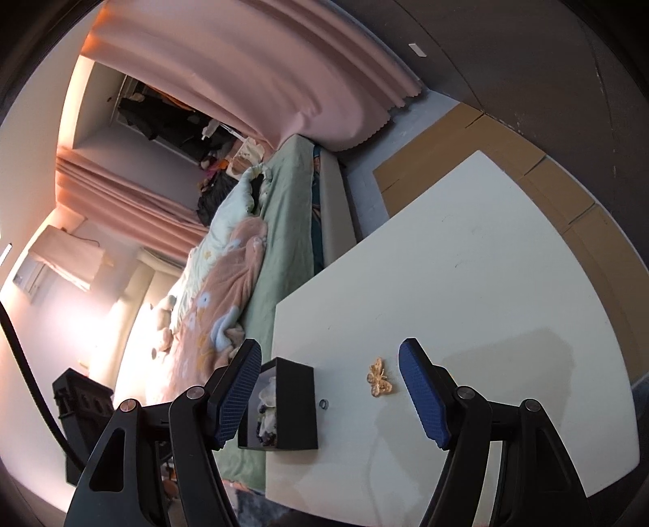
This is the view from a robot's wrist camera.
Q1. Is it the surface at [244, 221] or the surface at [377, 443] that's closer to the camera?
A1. surface at [377, 443]

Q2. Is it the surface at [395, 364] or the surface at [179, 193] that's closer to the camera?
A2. surface at [395, 364]

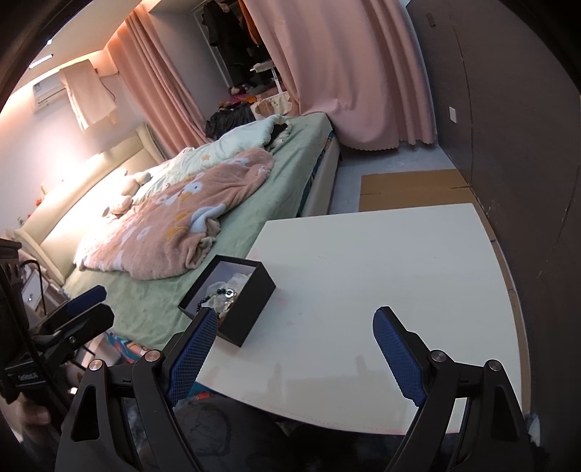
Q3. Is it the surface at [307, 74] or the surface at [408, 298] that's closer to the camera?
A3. surface at [408, 298]

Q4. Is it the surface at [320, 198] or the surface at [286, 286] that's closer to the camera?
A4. surface at [286, 286]

